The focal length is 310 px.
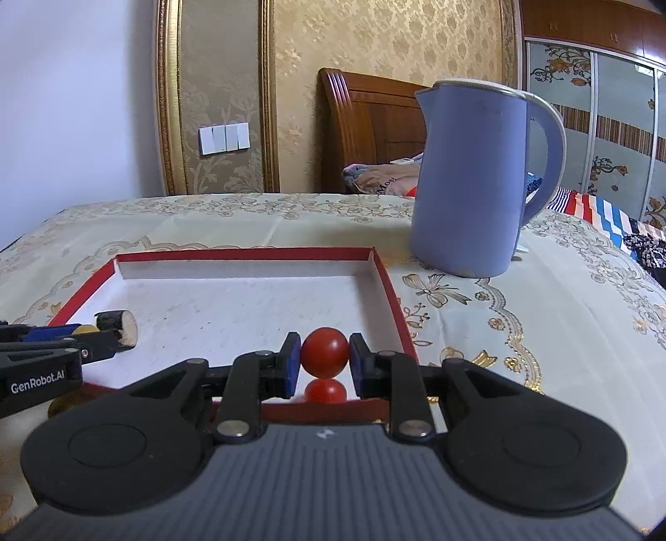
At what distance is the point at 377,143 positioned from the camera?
4.140 feet

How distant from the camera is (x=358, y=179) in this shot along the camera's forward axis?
1099 millimetres

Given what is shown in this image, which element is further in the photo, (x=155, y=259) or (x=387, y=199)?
(x=387, y=199)

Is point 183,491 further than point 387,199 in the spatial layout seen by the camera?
No

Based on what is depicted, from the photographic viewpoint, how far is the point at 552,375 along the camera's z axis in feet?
0.662

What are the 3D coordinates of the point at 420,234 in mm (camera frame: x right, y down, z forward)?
(123, -37, 382)

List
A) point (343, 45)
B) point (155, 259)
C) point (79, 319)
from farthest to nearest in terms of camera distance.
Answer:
point (343, 45) → point (155, 259) → point (79, 319)

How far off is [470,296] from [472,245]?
6.3 centimetres

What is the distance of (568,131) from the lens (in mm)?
2293

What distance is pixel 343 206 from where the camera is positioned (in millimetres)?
563

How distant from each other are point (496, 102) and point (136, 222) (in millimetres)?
611

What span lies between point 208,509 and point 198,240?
0.446 metres

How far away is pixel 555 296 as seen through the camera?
30.0 centimetres

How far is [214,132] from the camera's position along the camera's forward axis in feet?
2.962

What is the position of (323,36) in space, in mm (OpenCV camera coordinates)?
(-4, -930, 1028)

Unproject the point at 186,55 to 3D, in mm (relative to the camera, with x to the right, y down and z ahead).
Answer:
(-430, -649, 736)

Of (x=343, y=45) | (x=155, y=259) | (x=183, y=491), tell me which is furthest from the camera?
(x=343, y=45)

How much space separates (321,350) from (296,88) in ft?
3.862

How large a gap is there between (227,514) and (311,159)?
4.190ft

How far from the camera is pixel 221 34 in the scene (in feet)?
2.526

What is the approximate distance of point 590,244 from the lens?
431mm

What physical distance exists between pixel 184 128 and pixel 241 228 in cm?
60.3

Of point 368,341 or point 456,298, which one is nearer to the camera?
point 368,341
